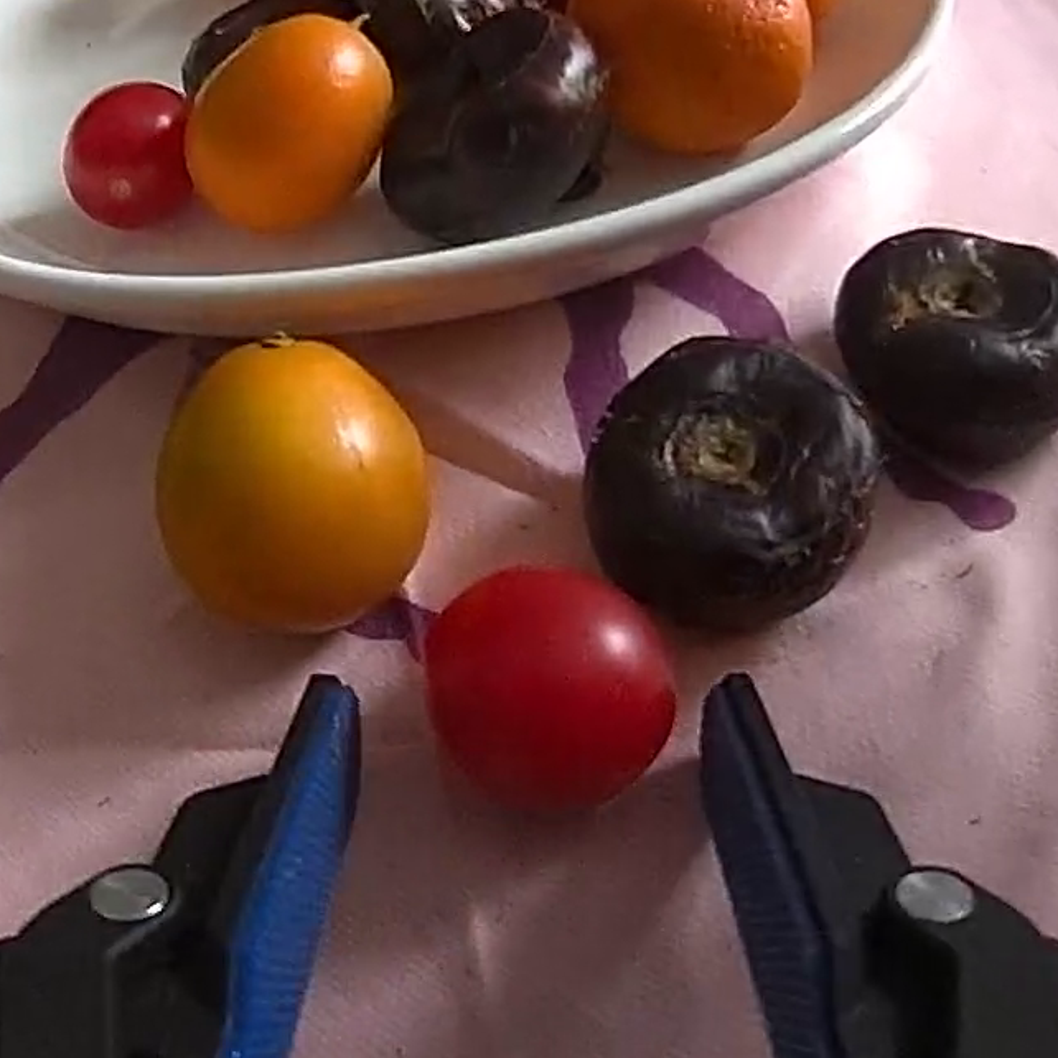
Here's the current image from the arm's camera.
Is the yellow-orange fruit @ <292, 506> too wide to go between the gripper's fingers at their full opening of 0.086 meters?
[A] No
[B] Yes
[A] No
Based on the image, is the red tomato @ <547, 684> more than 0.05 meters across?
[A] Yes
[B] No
[B] No
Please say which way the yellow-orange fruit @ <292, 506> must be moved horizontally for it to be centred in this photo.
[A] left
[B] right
[B] right
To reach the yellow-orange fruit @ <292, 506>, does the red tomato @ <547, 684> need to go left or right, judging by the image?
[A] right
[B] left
[B] left
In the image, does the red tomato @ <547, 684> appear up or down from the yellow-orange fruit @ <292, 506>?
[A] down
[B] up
[A] down
